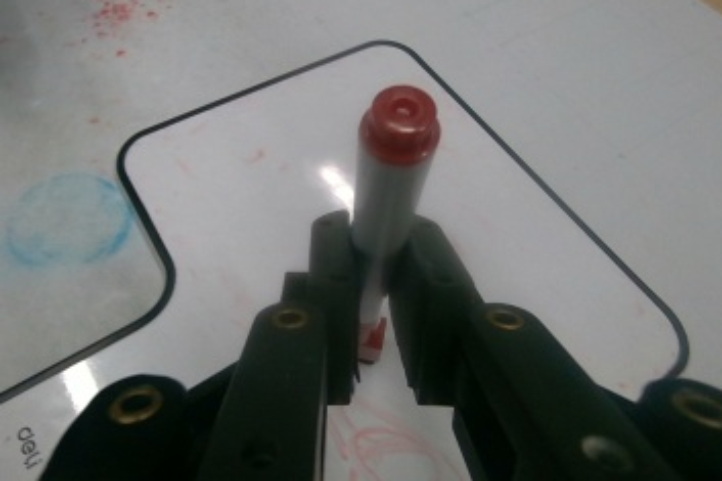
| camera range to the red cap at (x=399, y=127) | 2.6 inches |
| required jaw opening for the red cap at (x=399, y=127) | 0.5 inches |
